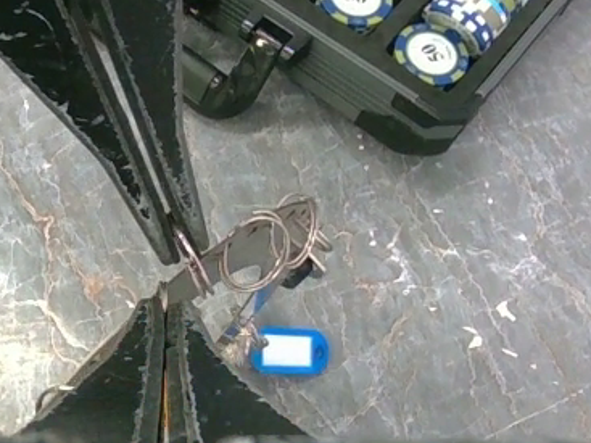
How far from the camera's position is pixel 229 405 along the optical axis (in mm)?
88

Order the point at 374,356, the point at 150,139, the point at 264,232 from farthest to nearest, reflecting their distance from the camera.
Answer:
the point at 374,356, the point at 264,232, the point at 150,139

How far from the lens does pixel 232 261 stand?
17.1 centimetres

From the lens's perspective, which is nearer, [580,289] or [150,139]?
[150,139]

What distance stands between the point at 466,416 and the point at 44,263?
22.6cm

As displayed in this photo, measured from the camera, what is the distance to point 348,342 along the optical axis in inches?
14.28

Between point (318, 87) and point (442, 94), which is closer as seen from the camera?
point (442, 94)

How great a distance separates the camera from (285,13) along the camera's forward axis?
37.5 centimetres

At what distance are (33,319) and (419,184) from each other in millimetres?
226

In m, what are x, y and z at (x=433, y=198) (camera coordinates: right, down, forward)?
(0.075, -0.012, 0.409)

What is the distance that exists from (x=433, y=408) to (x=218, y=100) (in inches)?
7.76

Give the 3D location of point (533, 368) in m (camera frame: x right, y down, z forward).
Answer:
(0.118, 0.074, 0.375)

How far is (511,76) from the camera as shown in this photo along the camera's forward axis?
0.459 metres

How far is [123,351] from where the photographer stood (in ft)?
0.353

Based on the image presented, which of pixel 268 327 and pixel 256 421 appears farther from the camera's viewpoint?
pixel 268 327

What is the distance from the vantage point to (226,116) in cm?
39.9

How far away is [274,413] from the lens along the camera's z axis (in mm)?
88

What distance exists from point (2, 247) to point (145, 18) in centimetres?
26.3

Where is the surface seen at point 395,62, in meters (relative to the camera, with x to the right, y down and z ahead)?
(0.050, -0.083, 0.377)

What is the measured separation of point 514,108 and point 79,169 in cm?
26.2

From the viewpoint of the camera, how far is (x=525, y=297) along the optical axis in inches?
15.45

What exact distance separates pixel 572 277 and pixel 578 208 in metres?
0.044

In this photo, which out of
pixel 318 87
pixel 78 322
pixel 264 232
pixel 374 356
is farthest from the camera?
pixel 318 87
